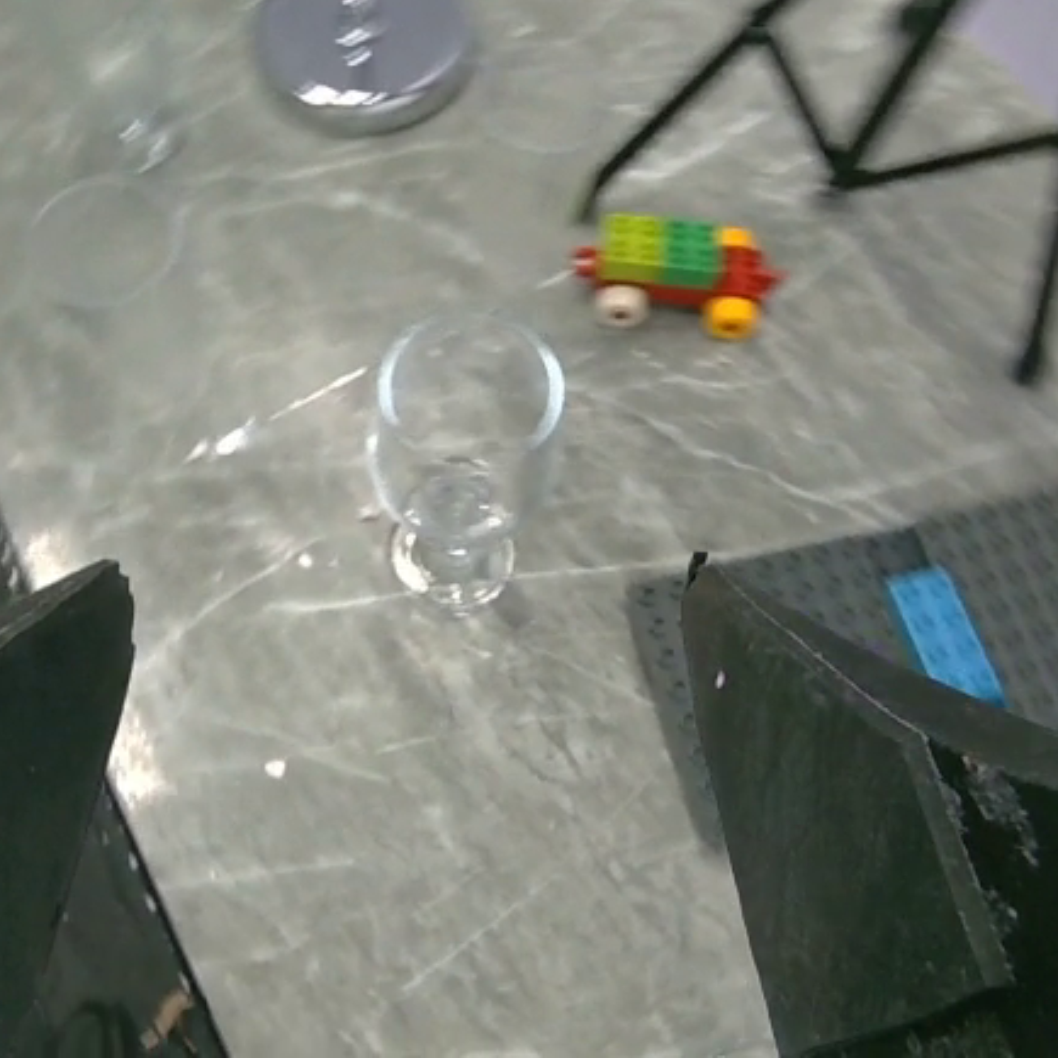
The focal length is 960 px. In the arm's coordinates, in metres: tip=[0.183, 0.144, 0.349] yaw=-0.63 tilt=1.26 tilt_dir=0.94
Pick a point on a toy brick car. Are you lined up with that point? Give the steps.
Toy brick car: at (650, 261)
Where the gripper would land if it went straight down: (435, 774)
Offset right in the picture ≈ 0.118 m
Offset up in the picture ≈ 0.267 m
Picture right, in the arm's axes = (cos(yaw), sin(yaw)) = (cos(-0.63), sin(-0.63)) = (0.808, -0.589)
Picture up, in the arm's axes = (-sin(yaw), cos(yaw)) = (0.589, 0.808)
Move = offset right × picture right + offset up × picture up = 0.118 × (0.808, -0.589) + 0.267 × (0.589, 0.808) = (0.253, 0.146) m
New position = tip + move = (0.183, 0.144) + (0.253, 0.146) = (0.436, 0.290) m
Length of the move = √(0.253² + 0.146²) = 0.292 m
Lined up (within 0.02 m)? 0.292 ≥ 0.02, so no
